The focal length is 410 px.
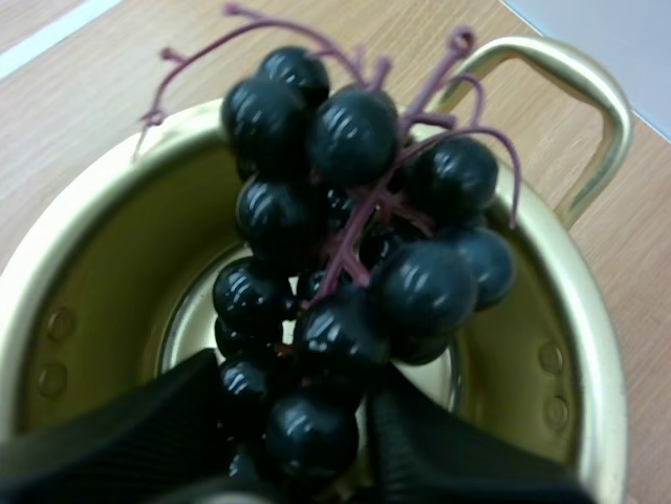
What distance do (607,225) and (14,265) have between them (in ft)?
0.737

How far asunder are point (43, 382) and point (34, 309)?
0.070ft

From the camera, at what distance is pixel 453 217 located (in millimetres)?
93

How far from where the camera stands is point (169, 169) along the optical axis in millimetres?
117

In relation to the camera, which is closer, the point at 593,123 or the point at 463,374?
the point at 463,374

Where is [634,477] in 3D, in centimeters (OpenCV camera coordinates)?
(11.8, 8.8, 16.1)

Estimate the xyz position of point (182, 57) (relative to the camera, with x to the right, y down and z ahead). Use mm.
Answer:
(-78, -100, 203)

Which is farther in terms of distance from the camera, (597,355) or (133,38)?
(133,38)

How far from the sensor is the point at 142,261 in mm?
136

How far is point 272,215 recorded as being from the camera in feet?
0.298

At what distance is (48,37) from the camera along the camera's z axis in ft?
0.677

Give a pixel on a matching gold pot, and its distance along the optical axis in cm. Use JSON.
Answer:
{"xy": [106, 264], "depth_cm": 12.2}

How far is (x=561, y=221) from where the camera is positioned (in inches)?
4.29

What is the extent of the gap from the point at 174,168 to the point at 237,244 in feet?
0.179

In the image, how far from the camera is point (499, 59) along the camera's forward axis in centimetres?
11.1

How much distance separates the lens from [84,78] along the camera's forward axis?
7.90 inches

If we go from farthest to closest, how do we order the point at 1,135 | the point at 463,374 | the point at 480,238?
1. the point at 1,135
2. the point at 463,374
3. the point at 480,238

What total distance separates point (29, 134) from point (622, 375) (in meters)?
0.252
